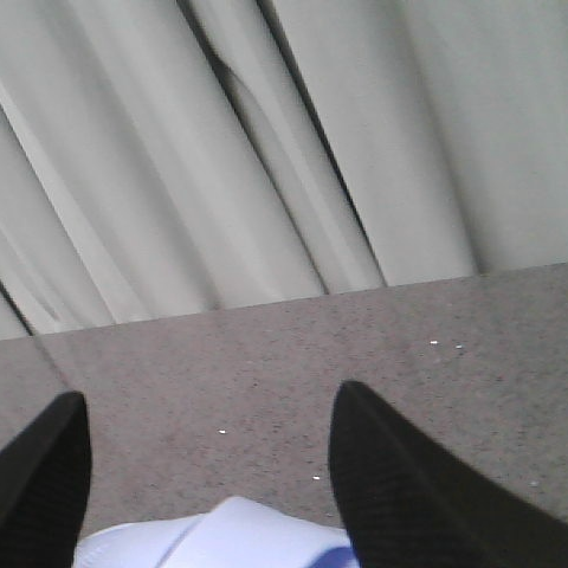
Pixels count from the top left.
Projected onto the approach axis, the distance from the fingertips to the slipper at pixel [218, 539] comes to 15.2 centimeters.
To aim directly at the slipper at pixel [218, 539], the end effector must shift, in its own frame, down.
